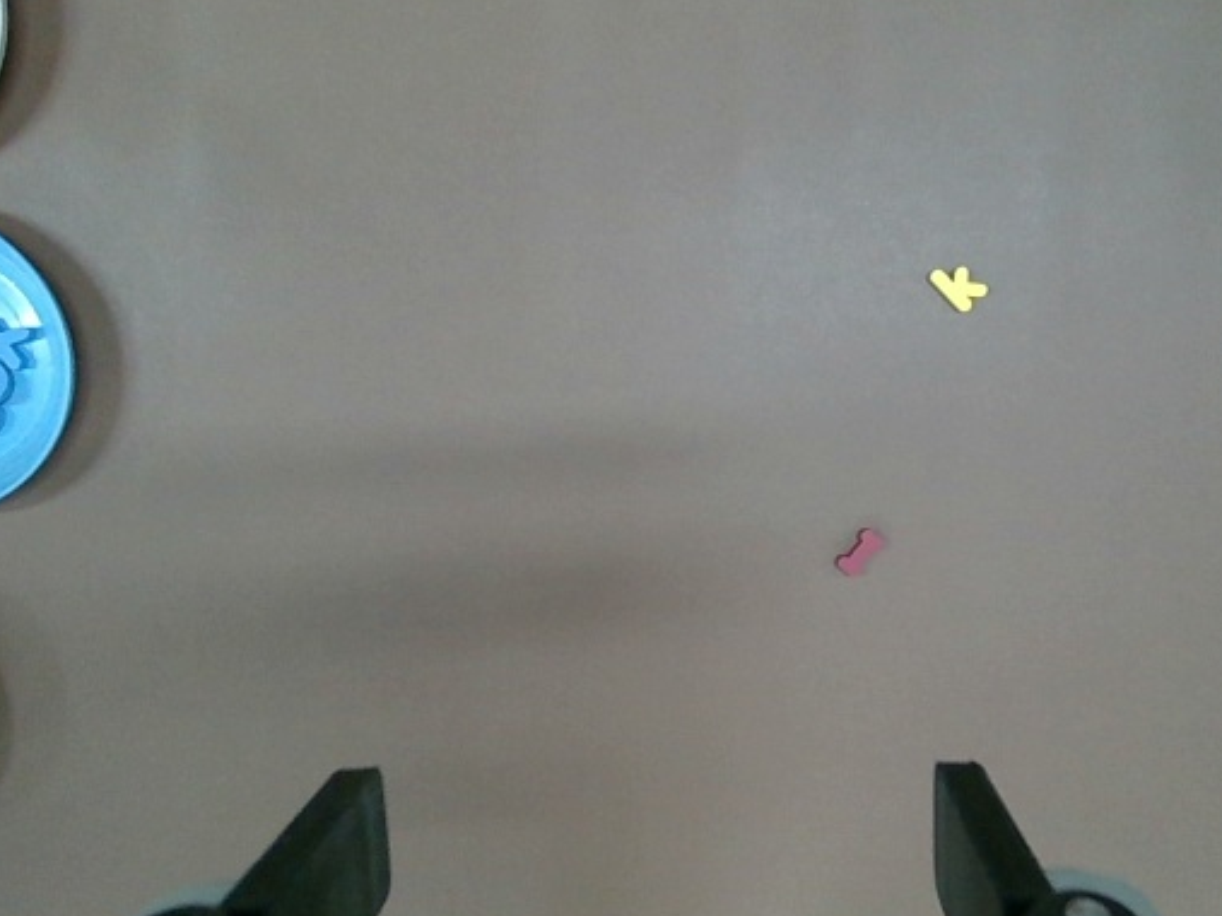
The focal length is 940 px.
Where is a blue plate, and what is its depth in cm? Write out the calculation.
Location: (8, 338)
Edges: (10, 244), (10, 492)
Size in the image = 492 − 244 = 248 px
True size ≈ 15.6 cm
Distance from the camera = focal length × true size / size in the image = 940 × 15.6 / 248 = 59.1 cm
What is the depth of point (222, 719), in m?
0.631
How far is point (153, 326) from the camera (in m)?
0.597
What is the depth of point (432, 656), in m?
0.627
